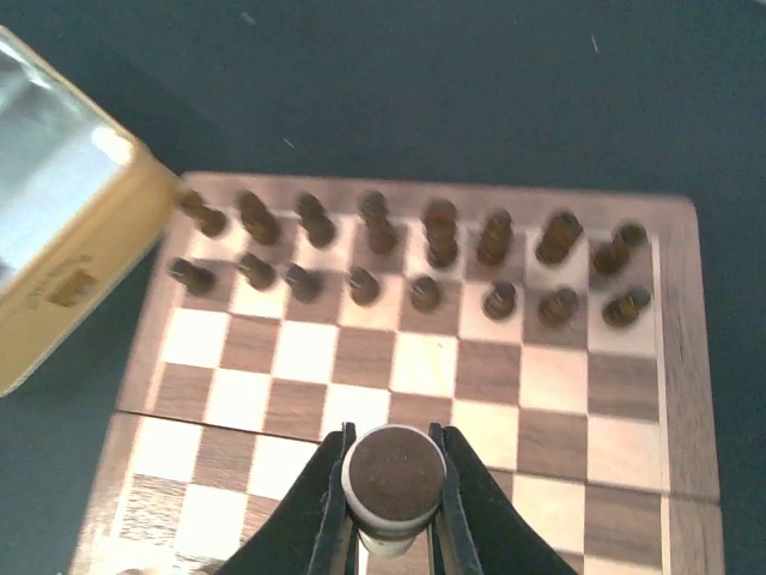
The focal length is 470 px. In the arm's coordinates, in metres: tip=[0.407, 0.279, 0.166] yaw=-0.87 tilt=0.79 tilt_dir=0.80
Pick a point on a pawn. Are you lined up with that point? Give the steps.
Pawn: pixel (198, 278)
Spot straight below the gripper: (391, 452)
Error right in the picture ≈ -0.114 m
Error up in the picture ≈ 0.087 m
Picture right, in the arm's axes = (cos(yaw), sin(yaw)) = (cos(-0.87), sin(-0.87)) = (0.645, -0.764)
Picture up, in the arm's axes = (-sin(yaw), cos(yaw)) = (0.764, 0.645)
Move = error right × picture right + error up × picture up = -0.114 × (0.645, -0.764) + 0.087 × (0.764, 0.645) = (-0.007, 0.143) m
Target = tip + move = (0.407, 0.279) + (-0.007, 0.143) = (0.400, 0.422) m
Distance to move = √((-0.007)² + 0.143²) = 0.143 m
Lined up (within 0.02 m)? 0.143 ≥ 0.02, so no
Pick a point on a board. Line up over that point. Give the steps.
Board: pixel (587, 416)
Spot straight below the gripper: (391, 452)
Error right in the picture ≈ 0.077 m
Error up in the picture ≈ 0.015 m
Picture right, in the arm's axes = (cos(yaw), sin(yaw)) = (cos(-0.87), sin(-0.87)) = (0.645, -0.764)
Picture up, in the arm's axes = (-sin(yaw), cos(yaw)) = (0.764, 0.645)
Move = error right × picture right + error up × picture up = 0.077 × (0.645, -0.764) + 0.015 × (0.764, 0.645) = (0.061, -0.049) m
Target = tip + move = (0.407, 0.279) + (0.061, -0.049) = (0.468, 0.230) m
Distance to move = √(0.061² + (-0.049)²) = 0.078 m
Lined up already (within 0.02 m)? 0.078 ≥ 0.02, so no
